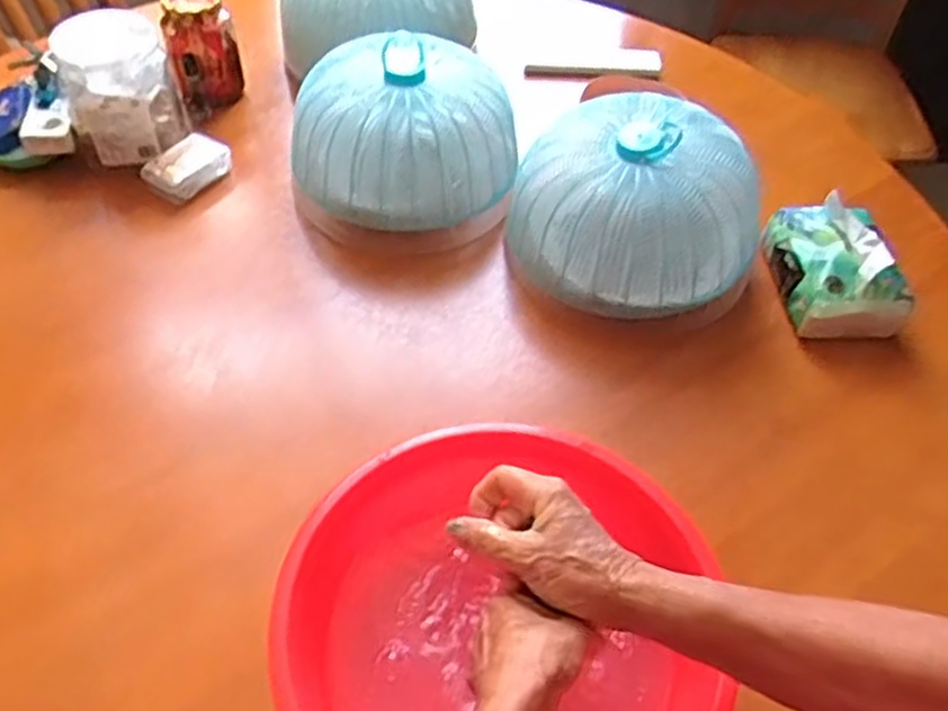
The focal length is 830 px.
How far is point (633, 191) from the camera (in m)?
0.727
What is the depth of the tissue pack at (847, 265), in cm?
79.6
